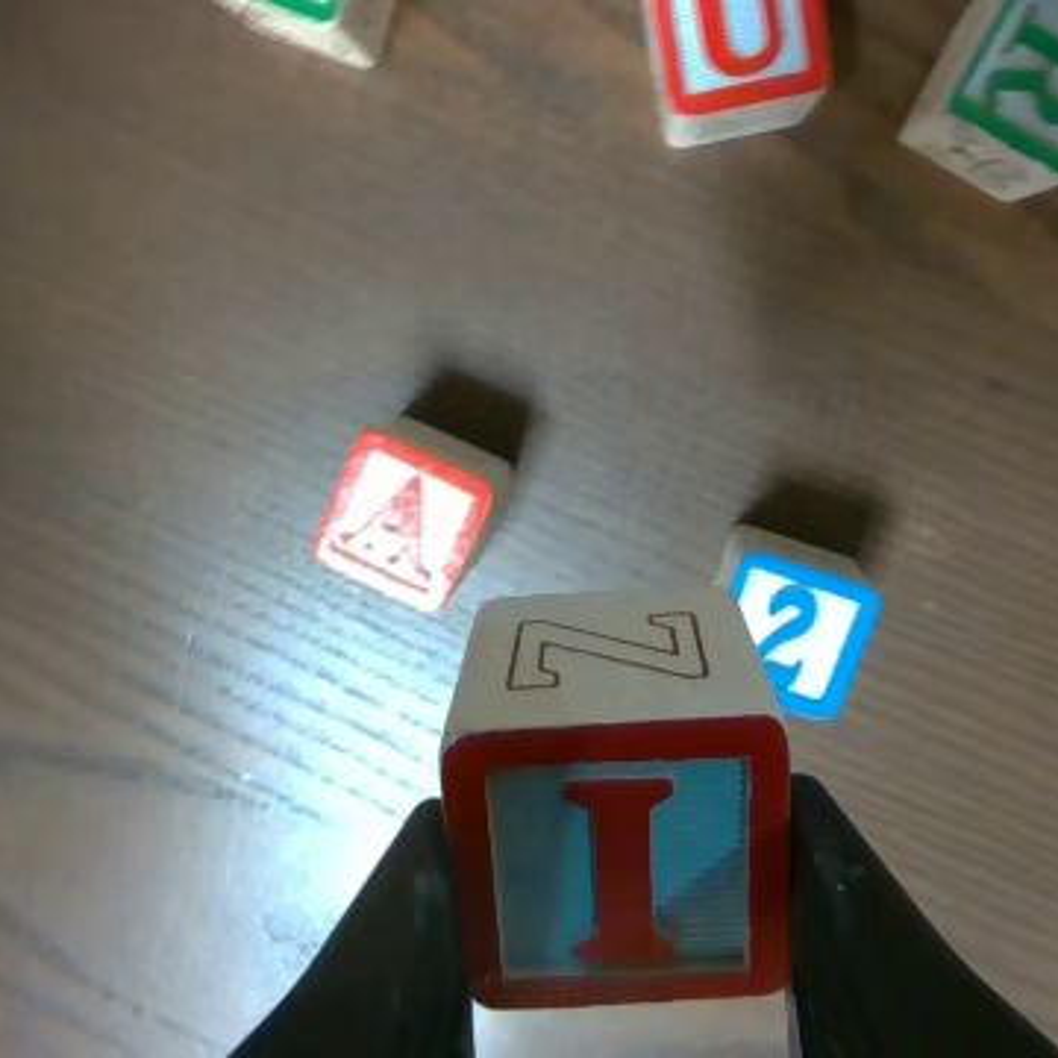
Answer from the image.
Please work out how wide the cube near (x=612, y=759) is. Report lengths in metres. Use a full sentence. Measured across, the cube near (x=612, y=759) comes to 0.030 metres.
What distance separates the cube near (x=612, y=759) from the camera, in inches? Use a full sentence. The range from the camera to the cube near (x=612, y=759) is 3.2 inches.
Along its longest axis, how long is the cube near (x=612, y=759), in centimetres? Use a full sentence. The estimate for the length of the cube near (x=612, y=759) is 4.2 centimetres.
